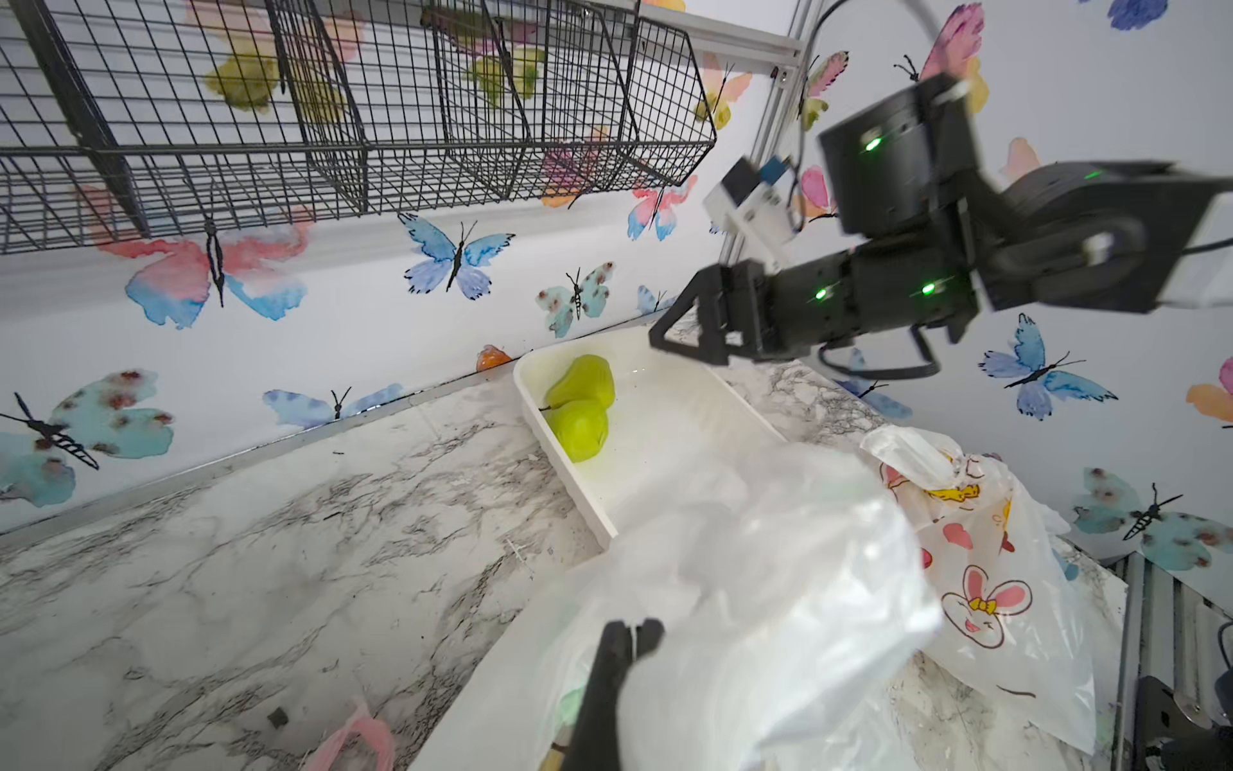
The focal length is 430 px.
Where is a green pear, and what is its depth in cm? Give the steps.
Position in the image: (584, 381)
Endpoints: (557, 381), (612, 381)
Span in the image = 612 − 557 = 55 px
Real span ≈ 6.8 cm
Depth = focal length × real span ÷ span in the image = 430 × 6.8 ÷ 55 = 53.2 cm
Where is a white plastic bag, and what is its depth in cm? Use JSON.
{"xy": [1012, 644], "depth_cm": 35.3}
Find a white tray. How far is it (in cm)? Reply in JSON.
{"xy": [682, 421], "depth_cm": 60.3}
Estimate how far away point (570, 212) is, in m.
0.594
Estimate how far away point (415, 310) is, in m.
0.520
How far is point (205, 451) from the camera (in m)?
0.447
